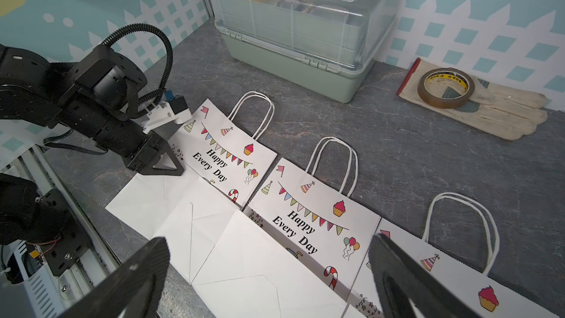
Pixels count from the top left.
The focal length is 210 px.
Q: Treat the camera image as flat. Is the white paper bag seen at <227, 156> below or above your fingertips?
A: Above
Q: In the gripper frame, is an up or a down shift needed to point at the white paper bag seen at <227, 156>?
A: Down
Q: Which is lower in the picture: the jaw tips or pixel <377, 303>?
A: Pixel <377, 303>
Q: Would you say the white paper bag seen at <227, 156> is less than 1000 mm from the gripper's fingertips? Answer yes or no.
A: Yes
